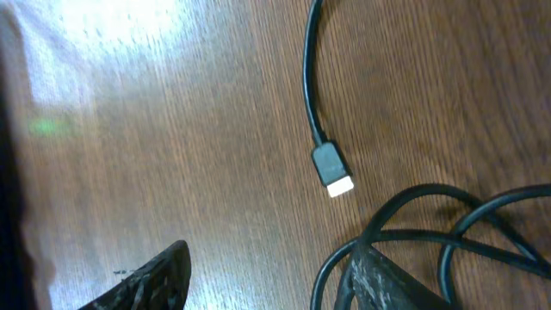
With respect to the fingers, the small plug is located on the right.
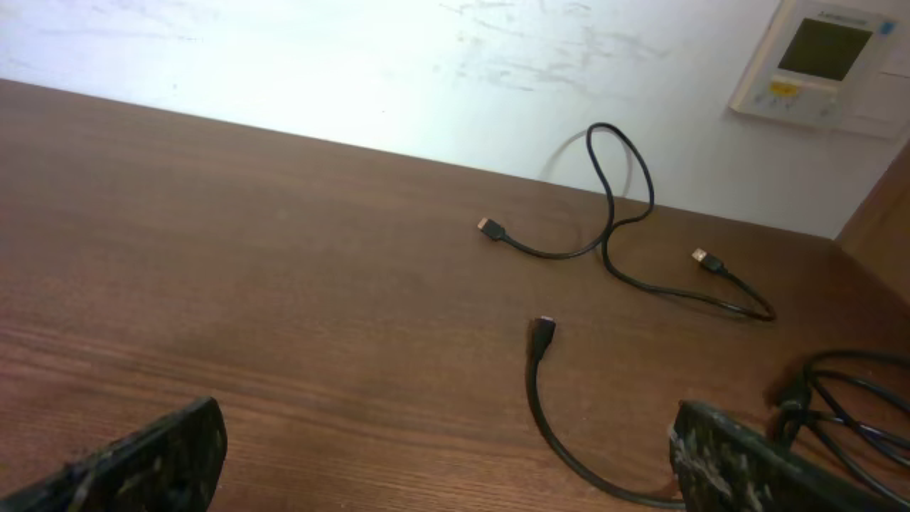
With respect to the fingers, the small plug at 488,226 is located on the right.
